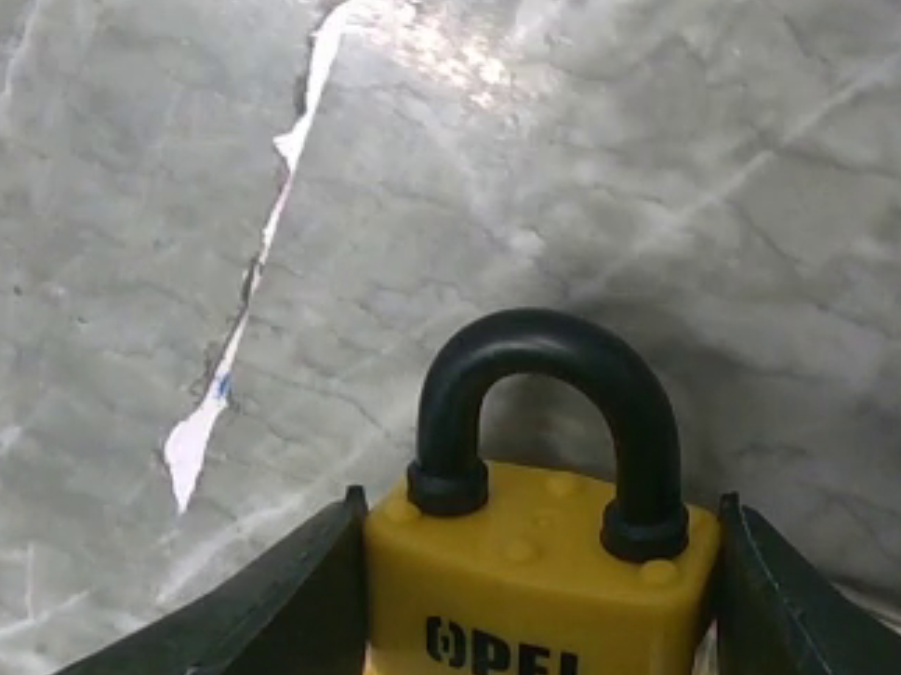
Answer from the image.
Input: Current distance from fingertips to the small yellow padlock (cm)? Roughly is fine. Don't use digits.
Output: Two centimetres
